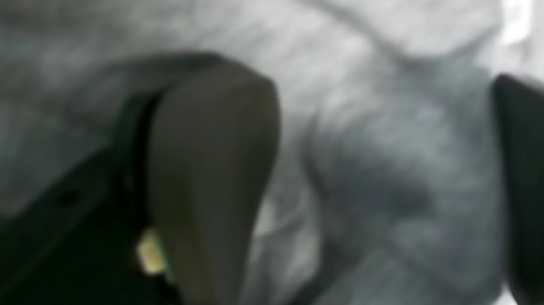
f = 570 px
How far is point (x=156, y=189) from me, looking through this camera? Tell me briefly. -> 3.3 in.
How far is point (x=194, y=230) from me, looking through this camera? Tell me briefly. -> 3.4 in.
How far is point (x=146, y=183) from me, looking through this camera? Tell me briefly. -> 3.4 in.
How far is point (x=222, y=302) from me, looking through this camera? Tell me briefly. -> 3.7 in.
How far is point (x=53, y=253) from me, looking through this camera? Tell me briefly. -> 2.9 in.
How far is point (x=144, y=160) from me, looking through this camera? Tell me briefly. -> 3.5 in.
